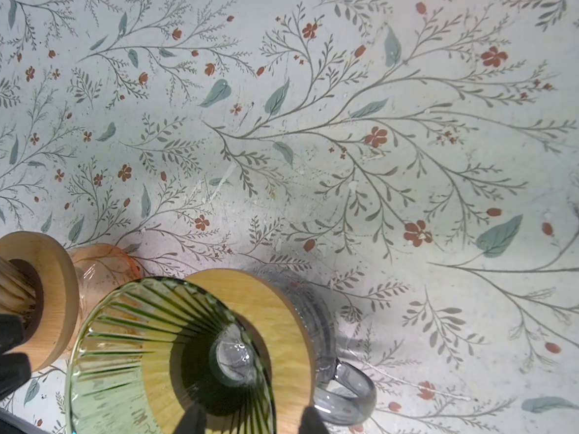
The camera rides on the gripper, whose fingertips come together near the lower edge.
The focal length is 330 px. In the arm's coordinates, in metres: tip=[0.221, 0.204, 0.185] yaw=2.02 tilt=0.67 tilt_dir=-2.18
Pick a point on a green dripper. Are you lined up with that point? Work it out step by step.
Green dripper: pixel (124, 387)
Spot straight below the gripper: (301, 362)
Gap right in the picture ≈ -0.081 m
Gap up in the picture ≈ -0.012 m
Picture right, in the arm's axes = (cos(yaw), sin(yaw)) = (cos(2.02), sin(2.02)) = (-0.434, 0.901)
Picture up, in the arm's axes = (-sin(yaw), cos(yaw)) = (-0.901, -0.434)
Move = gap right · picture right + gap up · picture up = -0.081 · (-0.434, 0.901) + (-0.012) · (-0.901, -0.434) = (0.046, -0.068) m
Goal = tip + move = (0.221, 0.204) + (0.046, -0.068) = (0.267, 0.136) m
Length of the move = √(0.046² + (-0.068)²) = 0.082 m
Lined up (within 0.02 m)? 0.082 ≥ 0.02, so no
